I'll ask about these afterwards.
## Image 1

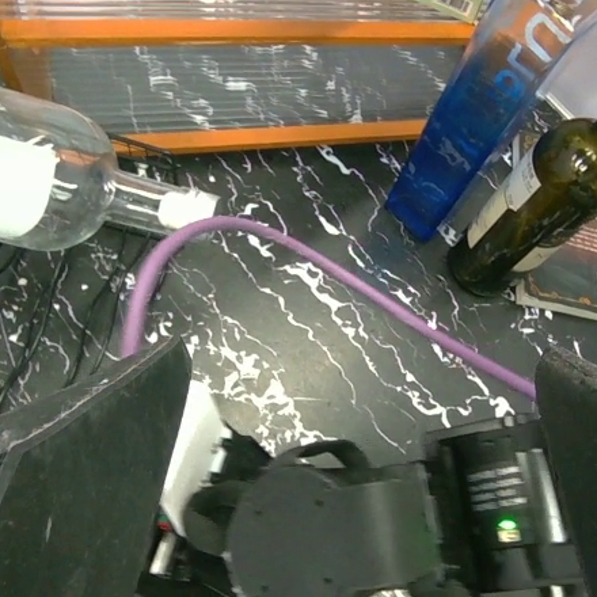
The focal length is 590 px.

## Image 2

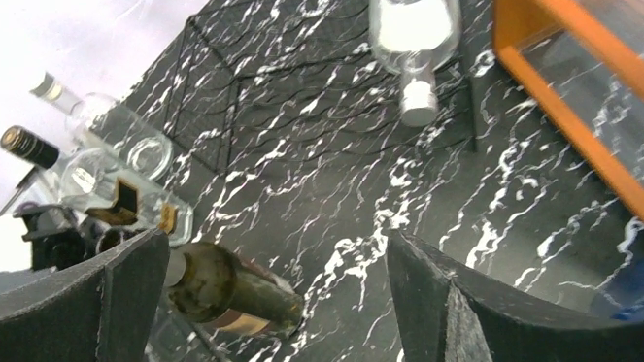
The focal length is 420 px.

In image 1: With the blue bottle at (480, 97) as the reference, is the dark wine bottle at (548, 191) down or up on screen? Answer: Down
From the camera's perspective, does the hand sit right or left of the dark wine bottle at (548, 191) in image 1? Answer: Left
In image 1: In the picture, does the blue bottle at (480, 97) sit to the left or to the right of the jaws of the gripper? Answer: Right
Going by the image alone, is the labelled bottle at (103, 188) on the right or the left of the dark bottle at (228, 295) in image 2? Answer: Left
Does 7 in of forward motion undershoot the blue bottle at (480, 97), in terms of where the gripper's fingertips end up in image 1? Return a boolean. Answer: True
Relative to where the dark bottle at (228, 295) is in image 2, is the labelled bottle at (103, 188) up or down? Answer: Up
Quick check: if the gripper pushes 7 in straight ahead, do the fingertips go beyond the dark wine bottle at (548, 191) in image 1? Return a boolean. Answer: False
